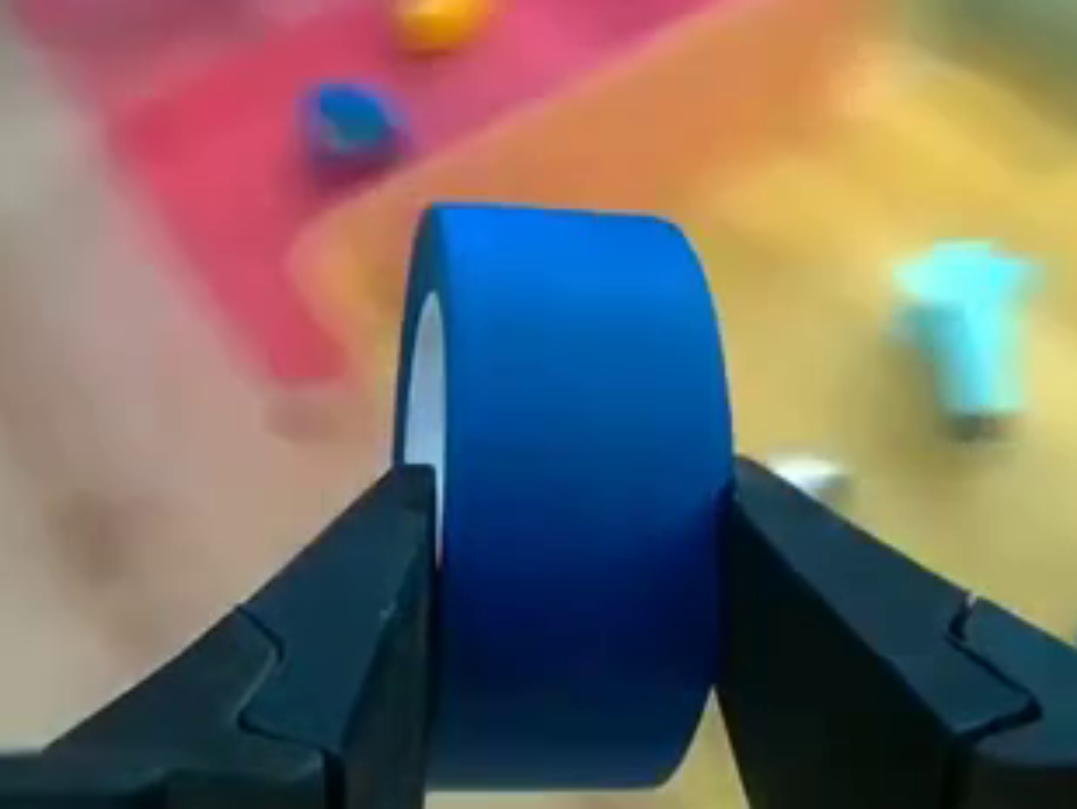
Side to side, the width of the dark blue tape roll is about 2.5cm.
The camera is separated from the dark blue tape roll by 9.9cm.
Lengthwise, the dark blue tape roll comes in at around 5.4cm.
